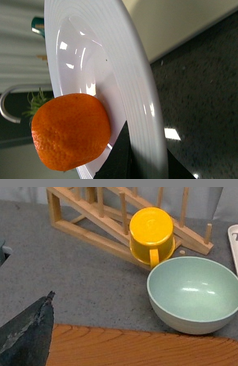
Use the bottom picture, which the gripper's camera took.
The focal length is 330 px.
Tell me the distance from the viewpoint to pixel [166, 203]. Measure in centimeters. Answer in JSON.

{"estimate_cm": 72.4}

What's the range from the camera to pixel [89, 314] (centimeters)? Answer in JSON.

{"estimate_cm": 50.4}

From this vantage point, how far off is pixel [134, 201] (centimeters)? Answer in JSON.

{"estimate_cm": 66.7}

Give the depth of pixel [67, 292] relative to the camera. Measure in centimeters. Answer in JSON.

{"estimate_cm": 54.5}

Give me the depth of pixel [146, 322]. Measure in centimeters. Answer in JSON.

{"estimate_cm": 48.9}

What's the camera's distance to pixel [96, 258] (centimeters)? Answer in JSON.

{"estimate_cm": 61.9}

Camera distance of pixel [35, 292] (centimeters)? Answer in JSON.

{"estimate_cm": 54.9}

